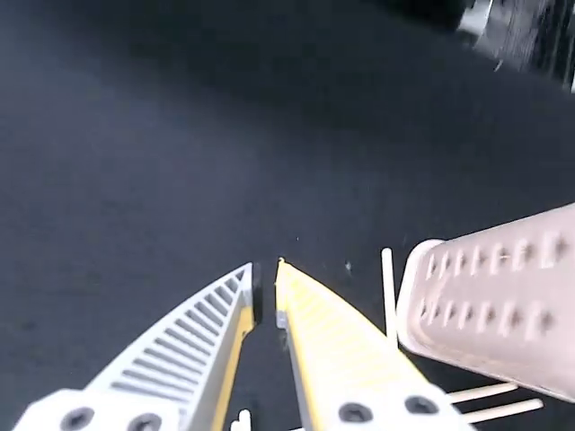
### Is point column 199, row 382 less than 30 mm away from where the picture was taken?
nope

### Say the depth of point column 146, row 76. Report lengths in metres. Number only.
0.275

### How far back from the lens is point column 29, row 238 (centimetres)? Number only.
25.1

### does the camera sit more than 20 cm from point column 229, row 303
nope

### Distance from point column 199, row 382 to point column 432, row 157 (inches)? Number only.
9.9

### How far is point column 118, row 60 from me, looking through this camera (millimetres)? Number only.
275

